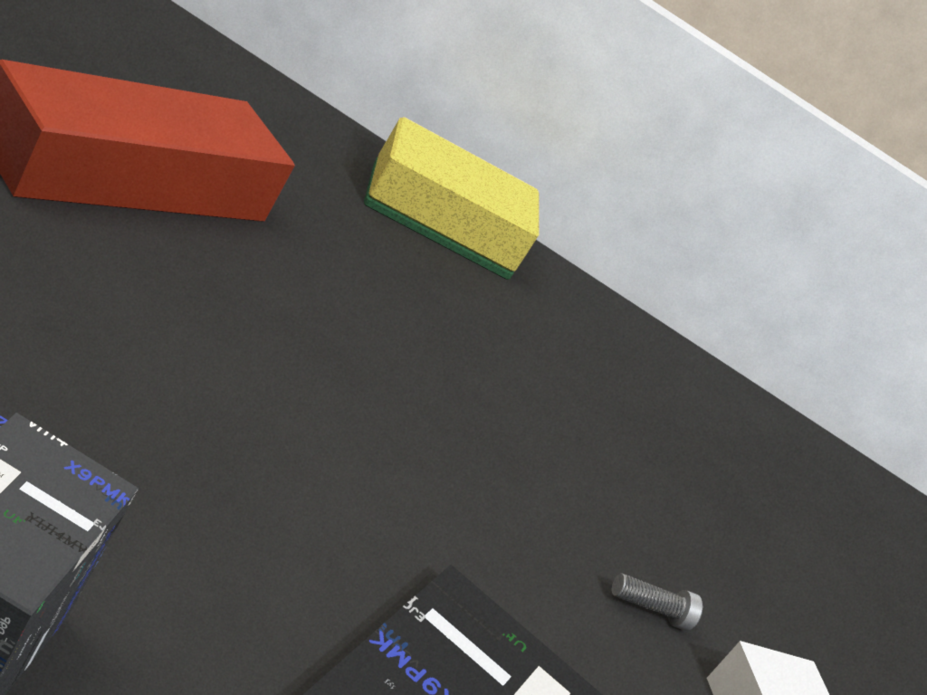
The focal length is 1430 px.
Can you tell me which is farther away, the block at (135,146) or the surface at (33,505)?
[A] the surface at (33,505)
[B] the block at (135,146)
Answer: [B]
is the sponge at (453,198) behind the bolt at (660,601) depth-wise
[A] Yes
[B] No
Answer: [A]
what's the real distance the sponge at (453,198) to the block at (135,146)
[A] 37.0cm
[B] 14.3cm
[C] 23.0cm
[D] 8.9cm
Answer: [C]
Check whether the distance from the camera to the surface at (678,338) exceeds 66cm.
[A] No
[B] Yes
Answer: [B]
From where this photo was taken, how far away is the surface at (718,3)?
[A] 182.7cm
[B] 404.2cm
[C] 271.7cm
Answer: [C]
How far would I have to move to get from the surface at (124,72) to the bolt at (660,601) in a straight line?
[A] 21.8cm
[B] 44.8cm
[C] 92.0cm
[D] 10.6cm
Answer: [B]
